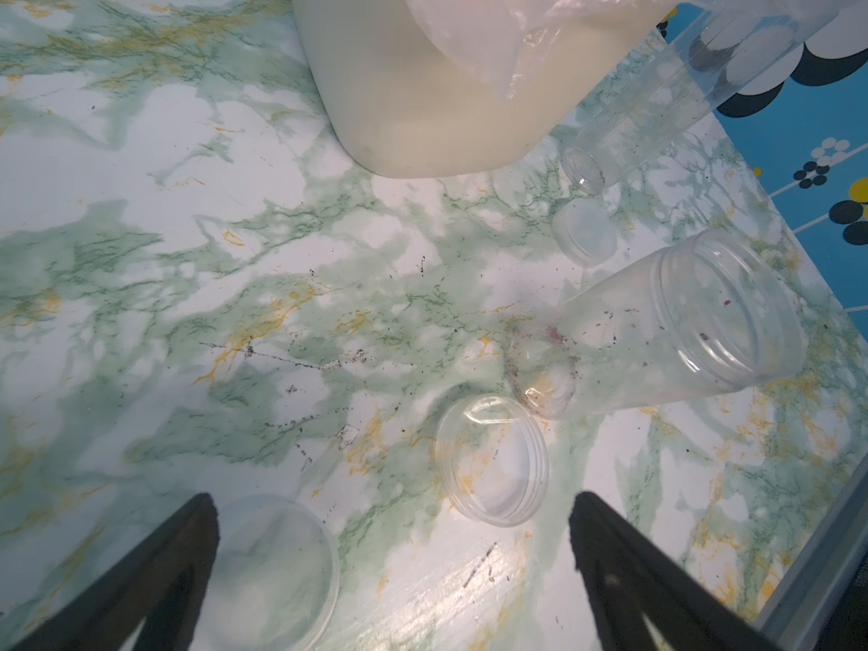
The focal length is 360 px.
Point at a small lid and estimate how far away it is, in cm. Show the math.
Pixel: (581, 227)
Endpoints: (568, 202), (601, 263)
Size in pixels = √((601 − 568)² + (263 − 202)²) = 69 px
Physical size ≈ 5.5 cm
Distance = focal length × physical size / size in pixels = 360 × 5.5 / 69 = 28.7 cm
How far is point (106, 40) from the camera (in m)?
0.220
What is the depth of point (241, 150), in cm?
22.8
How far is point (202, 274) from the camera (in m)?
0.194
